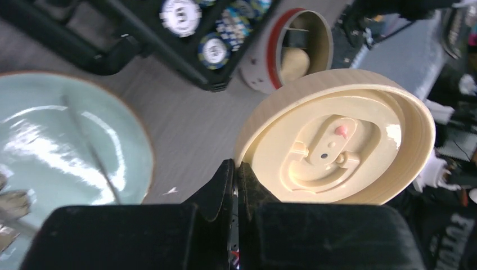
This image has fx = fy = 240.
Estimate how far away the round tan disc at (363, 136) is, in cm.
13.8
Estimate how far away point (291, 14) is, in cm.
29.5
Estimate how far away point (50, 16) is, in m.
0.202
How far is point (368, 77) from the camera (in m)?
0.114
